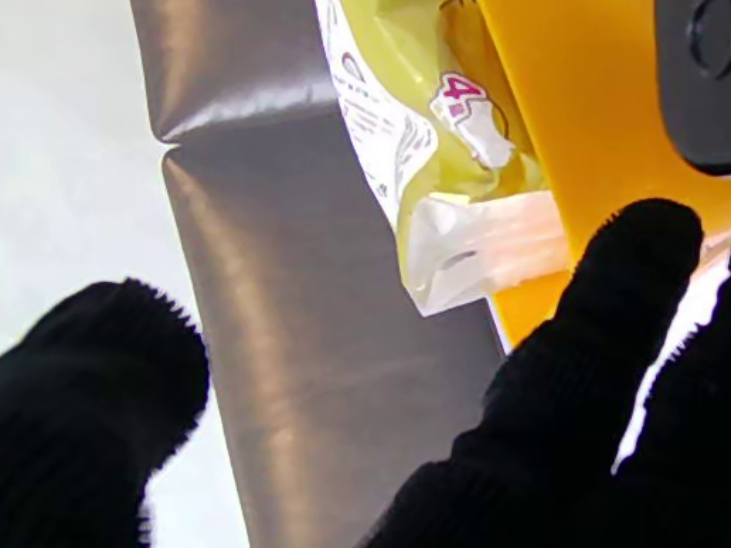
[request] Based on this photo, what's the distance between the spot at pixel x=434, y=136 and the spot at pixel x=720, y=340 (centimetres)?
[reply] About 10.4 centimetres apart.
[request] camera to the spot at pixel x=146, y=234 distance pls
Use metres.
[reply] About 0.553 metres.
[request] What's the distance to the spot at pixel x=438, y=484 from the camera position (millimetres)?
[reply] Roughly 104 millimetres.
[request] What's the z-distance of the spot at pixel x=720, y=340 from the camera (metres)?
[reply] It's about 0.102 metres away.
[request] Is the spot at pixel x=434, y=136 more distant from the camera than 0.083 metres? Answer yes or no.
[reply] Yes
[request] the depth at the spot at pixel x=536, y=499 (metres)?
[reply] Somewhere near 0.100 metres.
